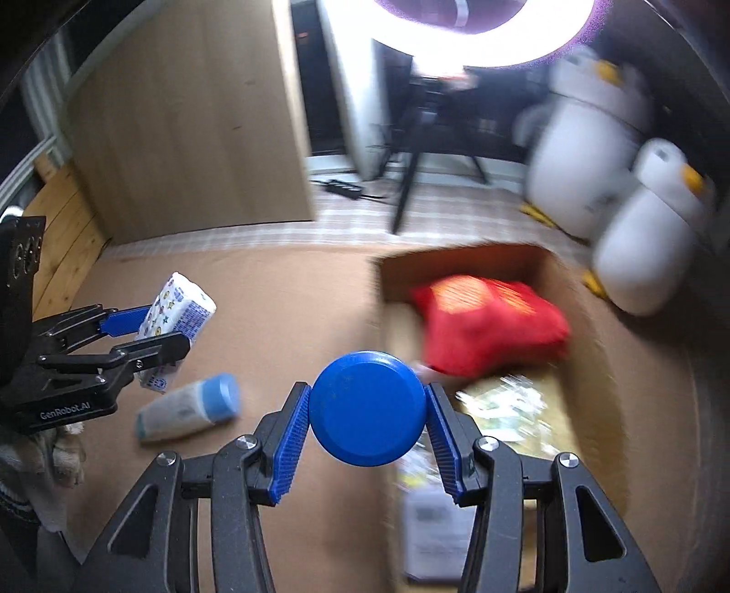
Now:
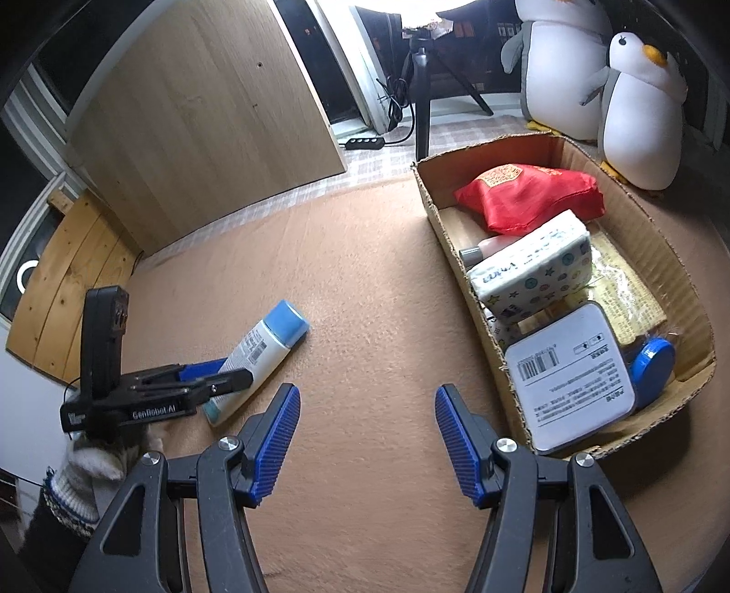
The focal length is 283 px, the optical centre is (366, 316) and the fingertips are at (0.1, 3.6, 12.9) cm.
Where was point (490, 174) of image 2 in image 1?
[450, 291]
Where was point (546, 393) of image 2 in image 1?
[429, 536]
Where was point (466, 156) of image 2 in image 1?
[435, 258]
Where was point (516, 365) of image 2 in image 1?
[412, 508]
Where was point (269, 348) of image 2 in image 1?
[197, 415]
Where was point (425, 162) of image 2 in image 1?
[387, 258]
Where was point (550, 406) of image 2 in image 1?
[429, 546]
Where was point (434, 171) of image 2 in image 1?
[395, 267]
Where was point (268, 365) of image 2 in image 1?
[194, 424]
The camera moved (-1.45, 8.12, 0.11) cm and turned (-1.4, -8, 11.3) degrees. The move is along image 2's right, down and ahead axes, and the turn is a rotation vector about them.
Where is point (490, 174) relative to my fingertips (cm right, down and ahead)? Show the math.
In image 1: (450, 291)
Lens distortion: too large to triangulate
Estimated depth: about 20.1 cm
Right of the camera: about 10.5 cm
Down from the camera: about -12.1 cm
From the fingertips = (right, down, depth) - fingertips = (10.5, -12.1, 20.1) - (0.1, 3.6, 12.9) = (10.4, -15.7, 7.2) cm
Between the fingers? no
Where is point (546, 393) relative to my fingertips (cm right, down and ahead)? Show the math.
In image 1: (429, 536)
Lens distortion: too large to triangulate
Estimated depth: about 12.6 cm
Right of the camera: about 9.8 cm
Down from the camera: about 4.1 cm
From the fingertips = (right, down, depth) - fingertips = (9.8, 4.1, 12.6) - (0.1, 3.6, 12.9) = (9.7, 0.5, -0.3) cm
Between the fingers? no
